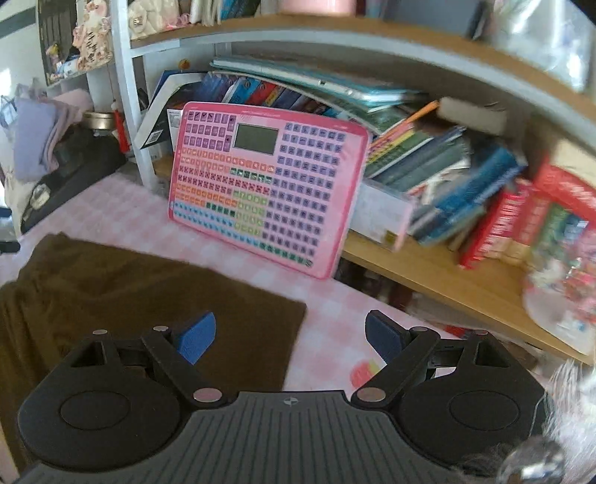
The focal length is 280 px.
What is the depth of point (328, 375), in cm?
28.4
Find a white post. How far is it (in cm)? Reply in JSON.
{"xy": [123, 56], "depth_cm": 34.8}
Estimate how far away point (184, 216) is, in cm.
44.7
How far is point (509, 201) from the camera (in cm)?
25.2
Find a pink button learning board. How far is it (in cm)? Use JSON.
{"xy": [265, 180], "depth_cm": 37.2}
